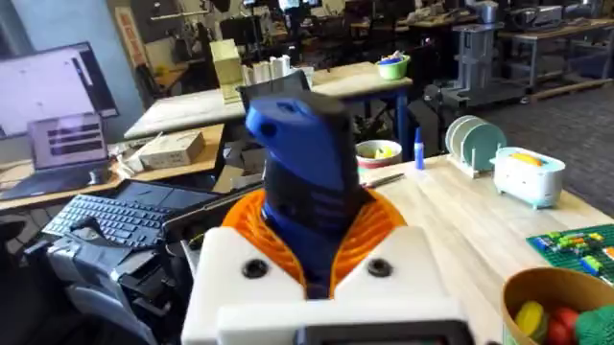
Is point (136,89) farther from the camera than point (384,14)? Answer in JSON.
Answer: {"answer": false}
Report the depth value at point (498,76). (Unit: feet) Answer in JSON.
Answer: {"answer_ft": 13.6}
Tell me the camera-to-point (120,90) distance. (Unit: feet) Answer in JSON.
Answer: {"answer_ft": 9.3}
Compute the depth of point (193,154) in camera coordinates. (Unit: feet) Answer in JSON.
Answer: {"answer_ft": 5.0}
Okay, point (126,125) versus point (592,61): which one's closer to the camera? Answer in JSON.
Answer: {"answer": "point (126,125)"}
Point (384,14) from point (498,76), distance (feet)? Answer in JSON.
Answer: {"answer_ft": 6.1}
